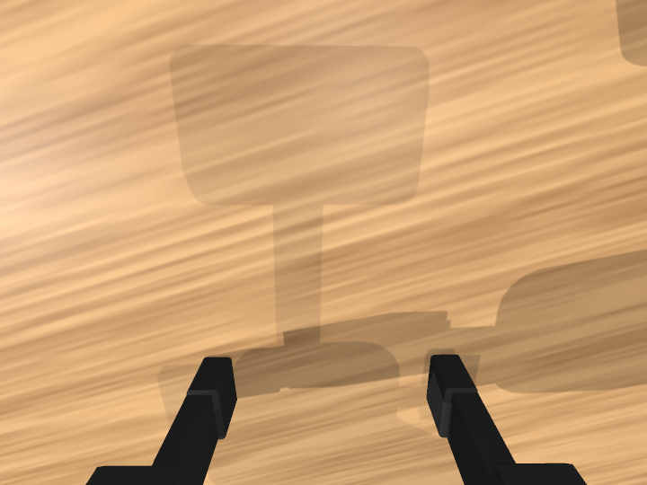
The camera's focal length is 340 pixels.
Which is the closer of the two, the point at (25, 382) or the point at (332, 168)?
Answer:
The point at (332, 168)
Identify whichever of the point at (615, 251) and the point at (510, 41) lies farther from the camera.
Answer:
The point at (615, 251)
What's the z-distance of the point at (201, 443) from the camera?
Answer:
9.8 cm
distance from camera to the point at (439, 37)?
Answer:
8.6 cm
What distance separates the point at (332, 168) from the point at (25, 382)?
Answer:
13.5 cm
Let me know the depth of the point at (197, 443).
Answer:
9.5 cm
Could you tell me how far apart the point at (615, 251) and the point at (439, 37) really are?
Answer:
8.9 cm
how far the point at (510, 41) from the point at (201, 443)
Answer:
13.7 cm
